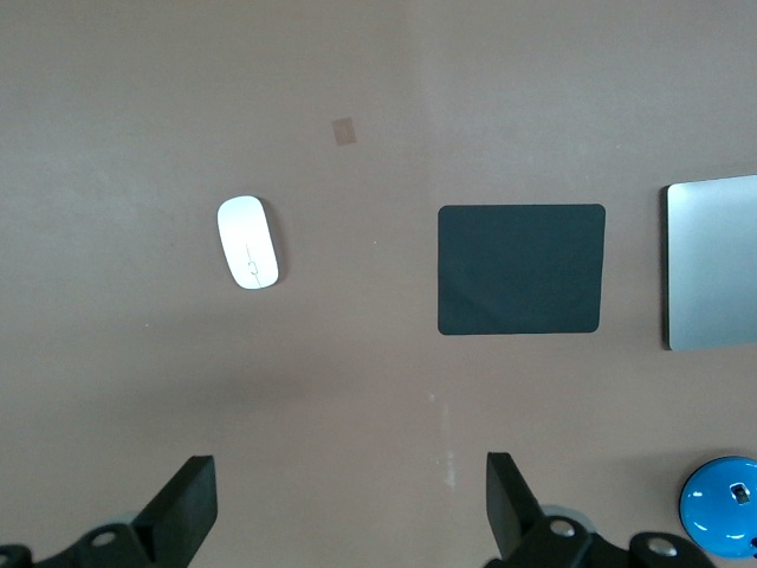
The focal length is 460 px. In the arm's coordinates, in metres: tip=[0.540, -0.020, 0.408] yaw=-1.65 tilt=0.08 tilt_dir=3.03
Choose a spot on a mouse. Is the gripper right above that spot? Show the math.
Mouse: pixel (243, 224)
Going straight down, the gripper lands at: (374, 282)
Error right in the image ≈ -0.156 m
Error up in the image ≈ 0.076 m
Image right, in the arm's axes = (cos(yaw), sin(yaw)) = (cos(-1.65), sin(-1.65)) = (-0.079, -0.997)
Image up, in the arm's axes = (-sin(yaw), cos(yaw)) = (0.997, -0.079)
Move = error right · image right + error up · image up = -0.156 · (-0.079, -0.997) + 0.076 · (0.997, -0.079) = (0.088, 0.150) m
Goal = tip + move = (0.540, -0.020) + (0.088, 0.150) = (0.628, 0.130) m
Distance to move = √(0.088² + 0.150²) = 0.174 m
Lined up (within 0.02 m)? 0.174 ≥ 0.02, so no
